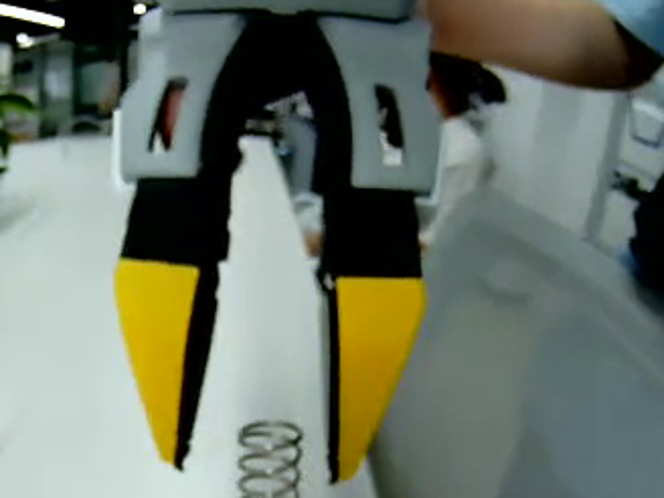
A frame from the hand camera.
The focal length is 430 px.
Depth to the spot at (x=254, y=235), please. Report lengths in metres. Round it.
Looks like 0.54 metres.
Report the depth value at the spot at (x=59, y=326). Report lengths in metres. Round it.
Its depth is about 0.29 metres.
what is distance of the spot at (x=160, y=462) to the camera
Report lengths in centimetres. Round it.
About 19 centimetres from the camera.
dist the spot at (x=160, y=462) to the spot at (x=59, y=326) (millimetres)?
Roughly 172 millimetres.
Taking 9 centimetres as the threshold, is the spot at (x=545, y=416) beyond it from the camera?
yes
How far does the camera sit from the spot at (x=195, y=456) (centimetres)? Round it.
20 centimetres or so.
